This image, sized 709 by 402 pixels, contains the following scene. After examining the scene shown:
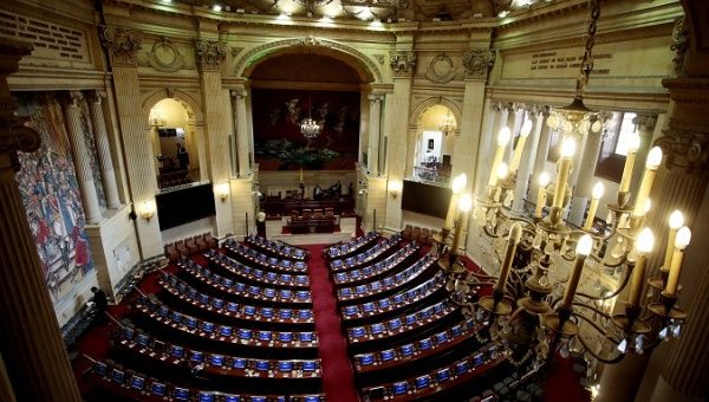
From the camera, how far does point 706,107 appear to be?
15.5ft

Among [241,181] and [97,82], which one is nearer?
[97,82]

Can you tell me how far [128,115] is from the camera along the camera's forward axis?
11.8 m

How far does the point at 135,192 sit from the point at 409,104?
1036 centimetres

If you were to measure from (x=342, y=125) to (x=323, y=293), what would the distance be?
10.7 m

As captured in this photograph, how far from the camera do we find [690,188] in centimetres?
497

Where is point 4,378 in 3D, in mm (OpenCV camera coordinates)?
(-3322, 1686, 3576)

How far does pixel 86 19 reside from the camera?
10.2 m

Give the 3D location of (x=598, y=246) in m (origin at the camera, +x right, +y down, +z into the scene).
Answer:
(2.44, 0.46, 3.78)

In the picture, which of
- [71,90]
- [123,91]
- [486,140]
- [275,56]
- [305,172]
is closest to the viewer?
[71,90]

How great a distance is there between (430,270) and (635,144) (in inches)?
362

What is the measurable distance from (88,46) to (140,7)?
6.55ft

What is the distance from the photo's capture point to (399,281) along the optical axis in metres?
11.5

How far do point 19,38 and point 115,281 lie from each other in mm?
6727

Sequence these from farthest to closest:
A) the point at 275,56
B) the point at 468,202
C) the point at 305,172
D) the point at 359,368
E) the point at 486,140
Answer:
the point at 305,172 > the point at 275,56 > the point at 486,140 > the point at 359,368 > the point at 468,202

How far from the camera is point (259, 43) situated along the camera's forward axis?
1409cm

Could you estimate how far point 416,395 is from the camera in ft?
24.1

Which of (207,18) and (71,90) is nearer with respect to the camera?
(71,90)

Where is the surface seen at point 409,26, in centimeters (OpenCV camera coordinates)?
(203, -643, 1391)

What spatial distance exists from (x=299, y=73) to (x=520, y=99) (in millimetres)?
11241

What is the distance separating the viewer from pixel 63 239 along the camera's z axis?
945cm

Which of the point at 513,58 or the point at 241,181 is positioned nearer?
the point at 513,58

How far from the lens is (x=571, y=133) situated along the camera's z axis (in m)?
3.51
